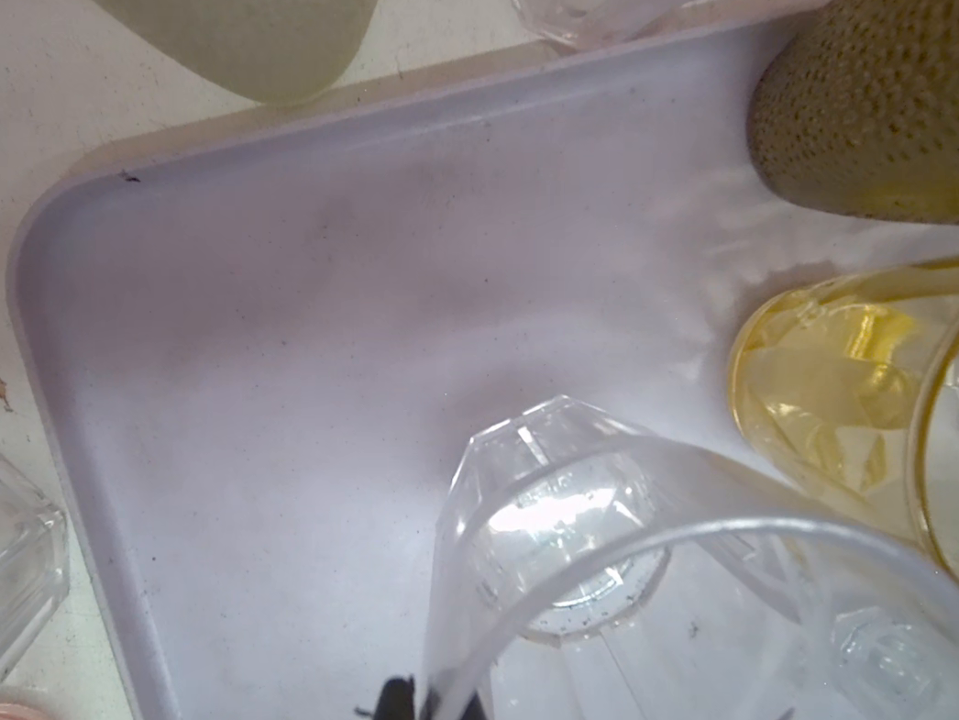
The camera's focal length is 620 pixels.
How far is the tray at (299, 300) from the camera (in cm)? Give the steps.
True span ≈ 27.9 cm
Edge pixels: (108, 614), (757, 25)
Apparent span = √((757 - 108)² + (614 - 25)²) = 876 px
Distance = focal length · true span / apparent span = 620 · 27.9 / 876 = 19.7 cm
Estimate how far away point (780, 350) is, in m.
0.187
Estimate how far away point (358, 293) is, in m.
0.202
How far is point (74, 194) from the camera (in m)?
0.186
